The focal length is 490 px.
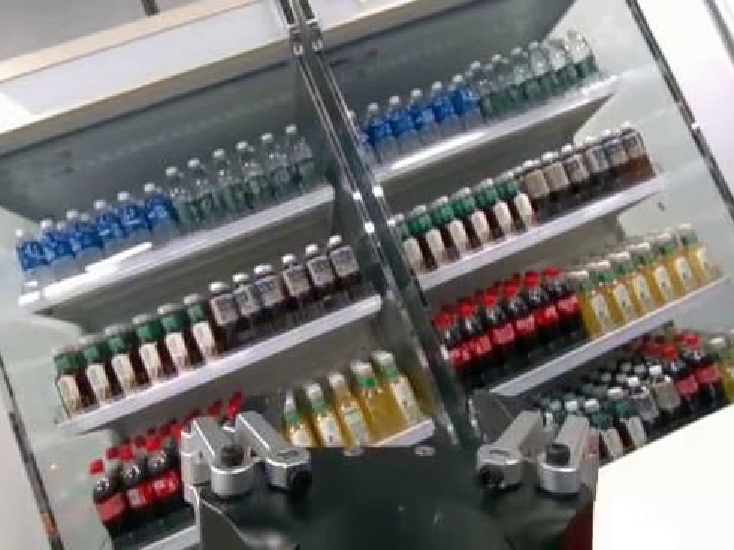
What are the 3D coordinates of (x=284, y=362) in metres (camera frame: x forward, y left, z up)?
(1.499, 0.254, -0.268)

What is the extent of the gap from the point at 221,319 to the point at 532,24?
136.5 cm

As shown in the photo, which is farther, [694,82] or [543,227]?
[694,82]

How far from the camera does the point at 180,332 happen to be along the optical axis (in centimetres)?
121.6

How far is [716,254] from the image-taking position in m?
1.457

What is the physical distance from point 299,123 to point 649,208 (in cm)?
116.5

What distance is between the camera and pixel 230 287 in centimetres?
126.4

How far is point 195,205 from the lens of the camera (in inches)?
51.39

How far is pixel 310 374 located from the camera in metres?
1.492

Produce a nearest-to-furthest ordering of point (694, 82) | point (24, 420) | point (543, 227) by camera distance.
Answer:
point (24, 420)
point (543, 227)
point (694, 82)

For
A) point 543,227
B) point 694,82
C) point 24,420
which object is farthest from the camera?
point 694,82

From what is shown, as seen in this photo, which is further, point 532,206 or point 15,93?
point 532,206

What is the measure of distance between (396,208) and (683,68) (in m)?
1.617

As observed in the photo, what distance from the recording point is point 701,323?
5.117 feet

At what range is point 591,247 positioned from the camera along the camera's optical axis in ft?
5.754

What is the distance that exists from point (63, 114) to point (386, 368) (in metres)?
1.006

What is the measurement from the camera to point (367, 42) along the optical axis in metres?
1.400

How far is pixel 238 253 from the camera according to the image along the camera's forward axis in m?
1.429

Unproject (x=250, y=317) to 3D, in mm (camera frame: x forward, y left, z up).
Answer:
(1265, 304, -110)

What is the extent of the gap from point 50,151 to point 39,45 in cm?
101.0

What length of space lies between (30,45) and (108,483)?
174.5cm

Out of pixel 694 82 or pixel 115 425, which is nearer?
pixel 115 425

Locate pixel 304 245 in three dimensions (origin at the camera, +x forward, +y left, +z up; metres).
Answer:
(1.544, 0.199, 0.091)
